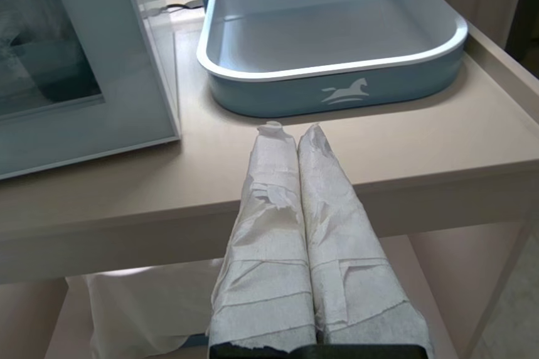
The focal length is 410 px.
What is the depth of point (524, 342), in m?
1.128
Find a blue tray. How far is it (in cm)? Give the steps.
Location: (334, 81)
Endpoints: (198, 61), (467, 23)
Apparent size = √((467 - 198)² + (61 - 23)²) = 272 px
Actual size ≈ 33.6 cm
Depth = focal length × actual size / apparent size = 410 × 33.6 / 272 = 50.6 cm
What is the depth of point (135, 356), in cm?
77.8
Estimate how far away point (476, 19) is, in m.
1.022
